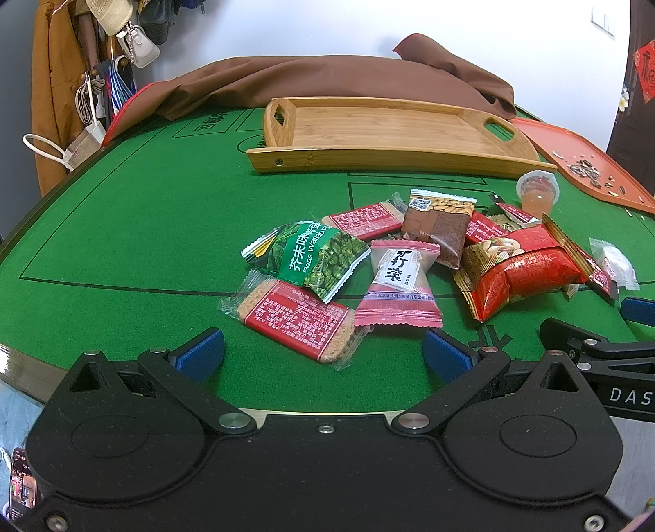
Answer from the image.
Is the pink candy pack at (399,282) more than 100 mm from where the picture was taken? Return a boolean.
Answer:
true
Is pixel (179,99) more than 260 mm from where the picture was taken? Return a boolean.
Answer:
true
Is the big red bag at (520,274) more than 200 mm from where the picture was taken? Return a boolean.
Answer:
false
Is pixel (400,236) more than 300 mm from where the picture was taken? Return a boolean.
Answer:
false
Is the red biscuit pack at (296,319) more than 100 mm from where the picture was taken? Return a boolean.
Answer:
true
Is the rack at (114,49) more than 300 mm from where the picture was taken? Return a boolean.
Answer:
true
